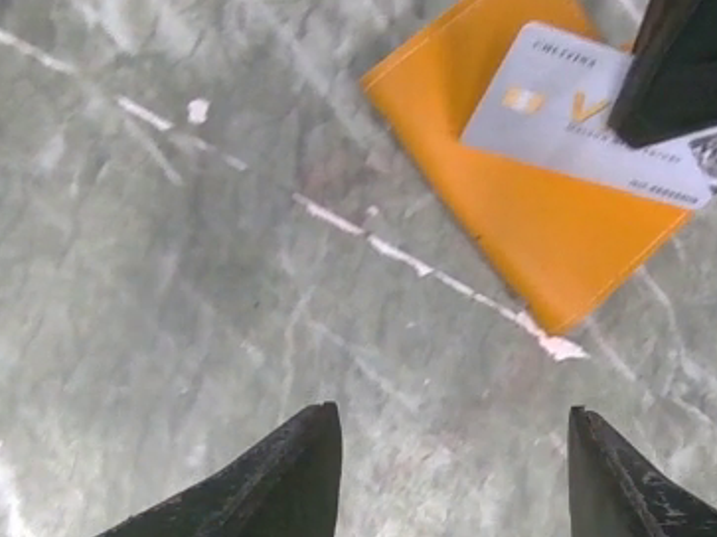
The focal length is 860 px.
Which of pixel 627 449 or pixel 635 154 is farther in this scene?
pixel 635 154

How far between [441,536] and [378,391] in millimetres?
55

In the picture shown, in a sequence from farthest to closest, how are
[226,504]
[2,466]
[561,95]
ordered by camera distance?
[2,466] → [561,95] → [226,504]

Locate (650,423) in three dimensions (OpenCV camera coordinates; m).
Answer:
(0.108, 0.057, 0.300)

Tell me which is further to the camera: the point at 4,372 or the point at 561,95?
the point at 4,372

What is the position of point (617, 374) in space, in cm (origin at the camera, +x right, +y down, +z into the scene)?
(9.4, 3.8, 29.8)

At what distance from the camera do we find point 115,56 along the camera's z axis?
269 millimetres

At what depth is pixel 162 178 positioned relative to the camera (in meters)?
0.27

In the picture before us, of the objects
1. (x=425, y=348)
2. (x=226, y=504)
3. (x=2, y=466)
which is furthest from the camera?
(x=425, y=348)

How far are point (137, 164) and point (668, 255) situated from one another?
0.18 m

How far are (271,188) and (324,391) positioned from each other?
6.7 cm

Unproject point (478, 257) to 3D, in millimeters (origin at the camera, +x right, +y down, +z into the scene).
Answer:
(42, -4, 288)

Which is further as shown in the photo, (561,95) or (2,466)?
(2,466)

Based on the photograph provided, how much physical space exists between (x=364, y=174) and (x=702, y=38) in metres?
0.12

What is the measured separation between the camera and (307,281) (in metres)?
0.28

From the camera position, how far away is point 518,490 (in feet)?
0.95

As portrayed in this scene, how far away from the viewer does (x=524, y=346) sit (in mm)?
291

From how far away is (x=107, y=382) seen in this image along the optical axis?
10.53 inches

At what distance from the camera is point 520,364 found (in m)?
0.29

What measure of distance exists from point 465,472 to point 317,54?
0.479ft

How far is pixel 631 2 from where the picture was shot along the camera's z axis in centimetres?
29.9

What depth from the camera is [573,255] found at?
27.6cm
